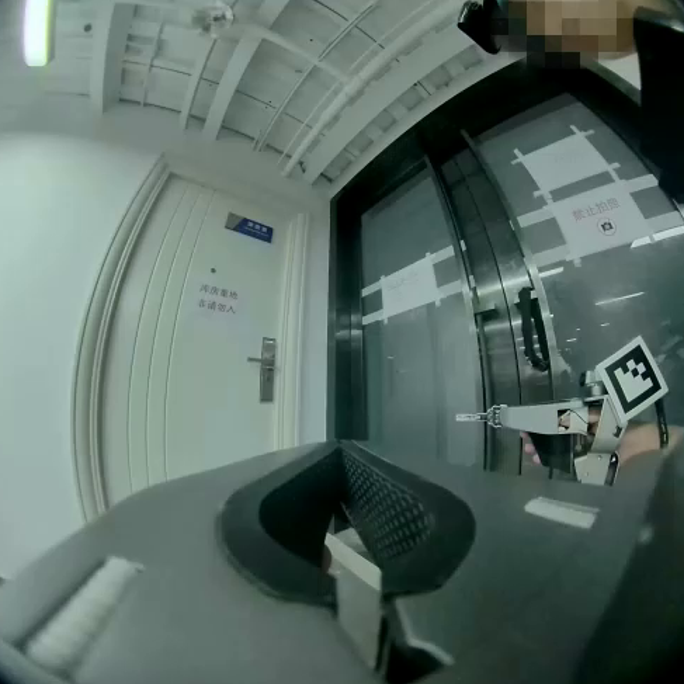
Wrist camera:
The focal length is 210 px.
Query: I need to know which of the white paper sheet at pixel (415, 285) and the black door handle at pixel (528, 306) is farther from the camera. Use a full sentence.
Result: Of the white paper sheet at pixel (415, 285) and the black door handle at pixel (528, 306), the one farther from the camera is the white paper sheet.
